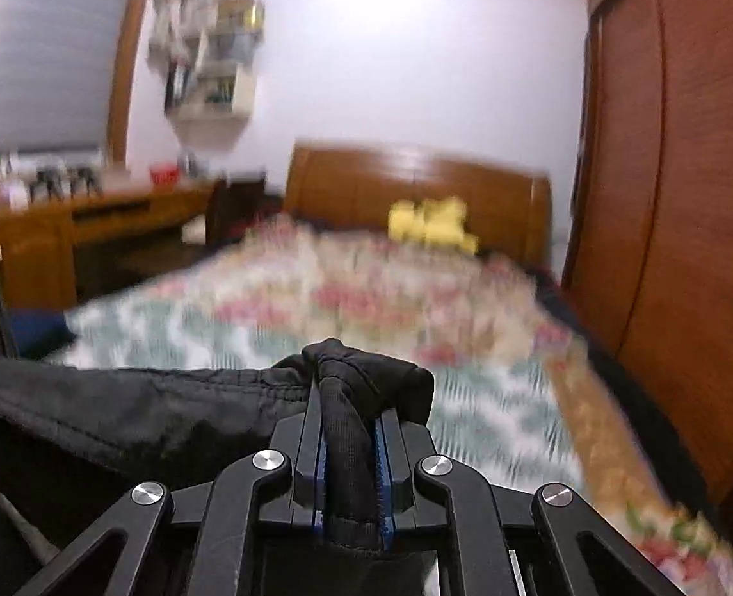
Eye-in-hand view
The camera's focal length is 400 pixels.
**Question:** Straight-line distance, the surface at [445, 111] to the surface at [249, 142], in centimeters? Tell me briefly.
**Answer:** Looks like 122 cm.

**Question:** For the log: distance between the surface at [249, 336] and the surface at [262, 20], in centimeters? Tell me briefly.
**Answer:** About 217 cm apart.

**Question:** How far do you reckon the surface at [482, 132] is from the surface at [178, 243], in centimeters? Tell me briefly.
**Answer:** Straight line: 176 cm.

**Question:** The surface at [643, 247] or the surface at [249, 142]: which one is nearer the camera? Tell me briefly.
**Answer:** The surface at [643, 247] is closer to the camera.

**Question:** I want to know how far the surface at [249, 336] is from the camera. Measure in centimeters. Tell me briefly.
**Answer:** I'd estimate 92 cm.

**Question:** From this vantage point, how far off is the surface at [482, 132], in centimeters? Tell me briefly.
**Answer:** Somewhere near 200 cm.

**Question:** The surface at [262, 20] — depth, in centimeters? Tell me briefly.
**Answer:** It's roughly 198 cm from the lens.

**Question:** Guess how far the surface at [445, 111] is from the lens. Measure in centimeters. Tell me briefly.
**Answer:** Around 201 cm.

